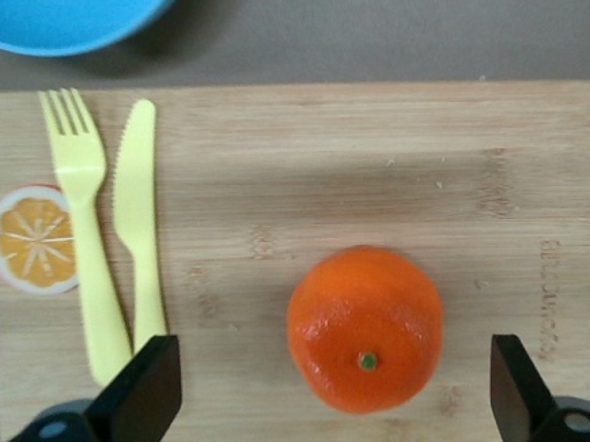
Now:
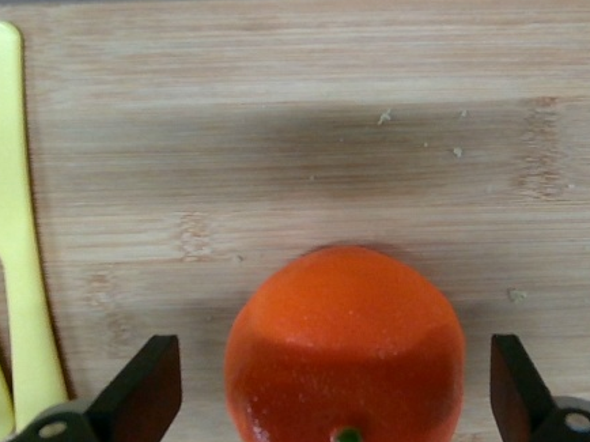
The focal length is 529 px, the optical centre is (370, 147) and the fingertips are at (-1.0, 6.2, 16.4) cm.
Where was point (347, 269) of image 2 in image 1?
[366, 260]
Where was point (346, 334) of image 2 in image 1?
[366, 297]
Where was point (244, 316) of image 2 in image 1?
[298, 289]
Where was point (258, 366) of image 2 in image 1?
[310, 317]
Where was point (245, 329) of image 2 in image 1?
[300, 296]
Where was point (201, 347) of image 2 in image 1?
[263, 320]
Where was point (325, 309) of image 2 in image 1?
[353, 282]
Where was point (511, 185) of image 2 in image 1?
[476, 207]
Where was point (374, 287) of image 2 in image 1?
[384, 271]
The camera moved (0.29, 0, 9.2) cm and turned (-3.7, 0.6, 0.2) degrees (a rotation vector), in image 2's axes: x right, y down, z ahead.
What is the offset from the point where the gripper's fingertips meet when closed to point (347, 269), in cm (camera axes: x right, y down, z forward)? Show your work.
Match in image 1: (366, 260)
Lens distortion: small
With the camera's turn undone = (366, 260) rotated by (3.7, -0.6, -0.2) degrees = (361, 225)
Disparity in y = 225 - 269 = -44 px
Pixels from centre = 225 - 147 = 78 px
Depth = (focal length * move down - pixels from centre * move ahead) / disparity = (529 * 0 - 78 * 9.2) / (-44) = (0 - 717.6) / (-44) = -717.6 / (-44) = 16.3 cm
Right of the camera = (x - centre x) * depth / focal length = (347 - 370) * 16.3 / 529 = -0.7 cm
Down from the camera = (y - centre y) * depth / focal length = (269 - 147) * 16.3 / 529 = 3.8 cm
From the fingertips = (right, down, depth) - fingertips = (-0.7, 3.8, 16.3) - (-1.0, 6.2, 16.4) = (0.3, -2.4, -0.1) cm
Would the fingertips close on that exact spot? no
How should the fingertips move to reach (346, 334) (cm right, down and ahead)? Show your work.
Match in image 1: (366, 297)
Lens distortion: small
With the camera's turn undone = (366, 297) rotated by (3.7, -0.6, -0.2) degrees = (361, 261)
Disparity in y = 261 - 334 = -73 px
Pixels from centre = 261 - 147 = 114 px
Depth = (focal length * move down - pixels from centre * move ahead) / disparity = (529 * 0 - 114 * 9.2) / (-73) = (0 - 1048.8) / (-73) = -1048.8 / (-73) = 14.4 cm
Right of the camera = (x - centre x) * depth / focal length = (346 - 370) * 14.4 / 529 = -0.7 cm
Down from the camera = (y - centre y) * depth / focal length = (334 - 147) * 14.4 / 529 = 5.1 cm
From the fingertips = (right, down, depth) - fingertips = (-0.7, 5.1, 14.4) - (-1.0, 6.2, 16.4) = (0.3, -1.1, -2.0) cm
Would the fingertips close on that exact spot? maybe
